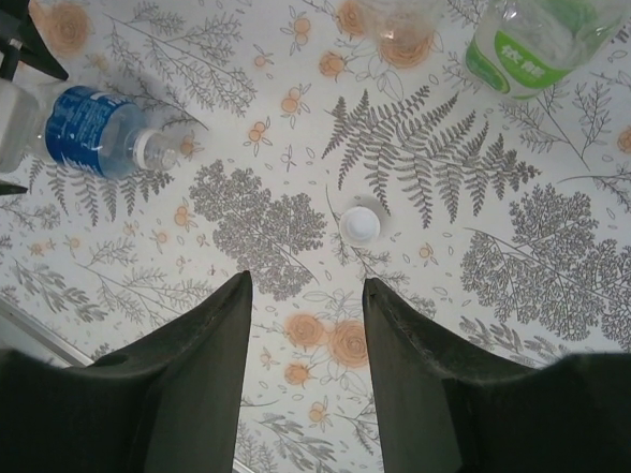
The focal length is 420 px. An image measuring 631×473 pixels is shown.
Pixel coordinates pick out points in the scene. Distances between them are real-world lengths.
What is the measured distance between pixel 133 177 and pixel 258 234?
0.12 metres

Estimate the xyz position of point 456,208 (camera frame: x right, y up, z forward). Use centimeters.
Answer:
(10.6, 2.1, 31.7)

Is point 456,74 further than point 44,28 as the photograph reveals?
No

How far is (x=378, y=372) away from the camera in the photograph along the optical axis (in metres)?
0.11

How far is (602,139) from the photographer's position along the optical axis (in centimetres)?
29.4

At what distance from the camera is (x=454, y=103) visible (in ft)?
1.02

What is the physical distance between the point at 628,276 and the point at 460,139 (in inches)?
6.02

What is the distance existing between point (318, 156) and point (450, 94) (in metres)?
0.11

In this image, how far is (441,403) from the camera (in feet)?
0.19

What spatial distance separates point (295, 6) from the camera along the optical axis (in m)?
0.32

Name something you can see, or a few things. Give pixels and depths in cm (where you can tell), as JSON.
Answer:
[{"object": "clear bottle", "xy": [398, 8]}, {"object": "green bottle", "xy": [536, 30], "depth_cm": 19.7}]

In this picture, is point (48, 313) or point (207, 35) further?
point (48, 313)

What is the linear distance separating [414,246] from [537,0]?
18.1 centimetres

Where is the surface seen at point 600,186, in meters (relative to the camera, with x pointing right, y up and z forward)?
(0.202, 0.036, 0.297)

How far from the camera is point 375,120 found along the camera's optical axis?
1.055 feet

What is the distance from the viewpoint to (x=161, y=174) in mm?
360

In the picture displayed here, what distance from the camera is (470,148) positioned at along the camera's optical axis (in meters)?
0.31

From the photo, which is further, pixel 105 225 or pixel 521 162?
pixel 105 225
